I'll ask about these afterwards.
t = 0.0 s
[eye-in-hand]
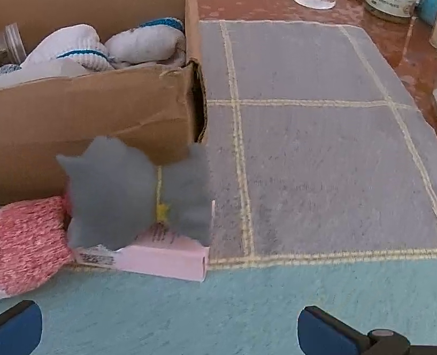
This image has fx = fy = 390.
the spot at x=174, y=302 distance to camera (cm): 21.0
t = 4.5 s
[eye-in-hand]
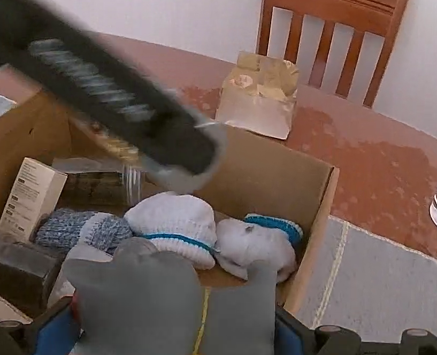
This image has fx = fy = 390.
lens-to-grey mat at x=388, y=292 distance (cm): 35.4
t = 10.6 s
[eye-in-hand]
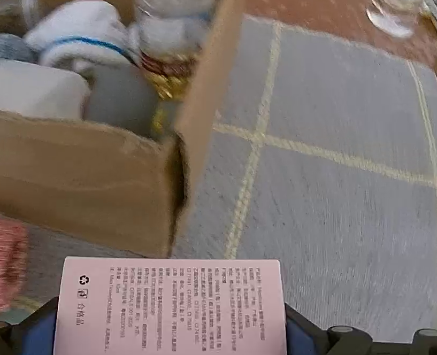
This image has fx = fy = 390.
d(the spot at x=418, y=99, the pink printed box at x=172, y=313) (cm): 31.8
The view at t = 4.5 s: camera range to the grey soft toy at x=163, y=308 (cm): 11.3
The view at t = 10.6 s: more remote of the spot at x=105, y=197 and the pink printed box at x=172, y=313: spot at x=105, y=197
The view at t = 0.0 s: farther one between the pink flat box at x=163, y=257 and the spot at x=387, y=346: pink flat box at x=163, y=257
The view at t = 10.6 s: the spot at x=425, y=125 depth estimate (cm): 31.1
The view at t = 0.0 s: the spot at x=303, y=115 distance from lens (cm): 32.2
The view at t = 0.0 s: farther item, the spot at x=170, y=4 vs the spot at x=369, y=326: spot at x=170, y=4
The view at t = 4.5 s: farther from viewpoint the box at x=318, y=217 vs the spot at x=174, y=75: spot at x=174, y=75
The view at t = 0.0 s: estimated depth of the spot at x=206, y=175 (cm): 18.5
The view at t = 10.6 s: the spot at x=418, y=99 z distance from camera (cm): 33.1
